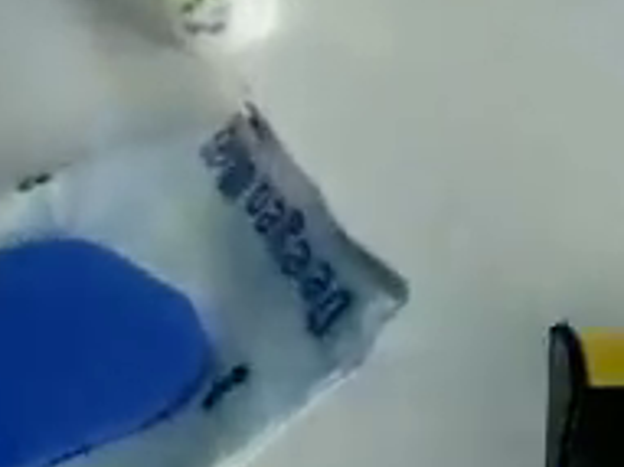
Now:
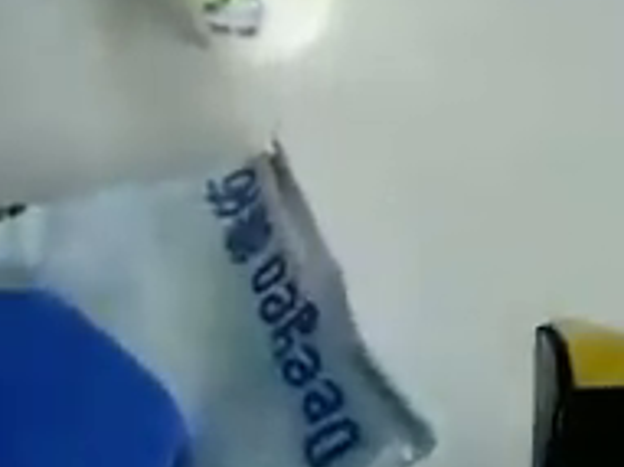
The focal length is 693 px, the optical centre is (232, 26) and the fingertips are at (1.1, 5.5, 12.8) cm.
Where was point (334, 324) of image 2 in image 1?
[318, 222]
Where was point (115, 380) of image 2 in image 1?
[141, 301]
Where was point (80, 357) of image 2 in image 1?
[107, 288]
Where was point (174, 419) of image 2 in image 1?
[195, 324]
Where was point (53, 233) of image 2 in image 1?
[77, 194]
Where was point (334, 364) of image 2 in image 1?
[322, 249]
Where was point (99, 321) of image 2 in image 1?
[126, 254]
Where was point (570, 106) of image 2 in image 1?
[486, 62]
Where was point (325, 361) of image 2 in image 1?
[314, 249]
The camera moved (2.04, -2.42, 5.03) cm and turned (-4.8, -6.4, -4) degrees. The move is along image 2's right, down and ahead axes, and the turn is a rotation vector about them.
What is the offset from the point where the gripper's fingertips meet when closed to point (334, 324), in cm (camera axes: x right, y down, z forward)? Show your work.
Match in image 1: (318, 222)
Lens distortion: too large to triangulate
Depth by eye ≈ 14.2 cm
Right of the camera ≈ 2.3 cm
Down from the camera ≈ 6.6 cm
Offset = (right, down, depth) - fingertips = (2.3, 6.6, 14.2) - (1.1, 5.5, 12.8) = (1.2, 1.1, 1.4) cm
Would the fingertips close on that exact spot? maybe
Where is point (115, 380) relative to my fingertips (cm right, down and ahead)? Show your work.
Match in image 1: (141, 301)
Lens distortion: too large to triangulate
Depth by eye ≈ 15.2 cm
Right of the camera ≈ -2.9 cm
Down from the camera ≈ 8.7 cm
Offset = (right, down, depth) - fingertips = (-2.9, 8.7, 15.2) - (1.1, 5.5, 12.8) = (-4.0, 3.2, 2.4) cm
Would the fingertips close on that exact spot? no
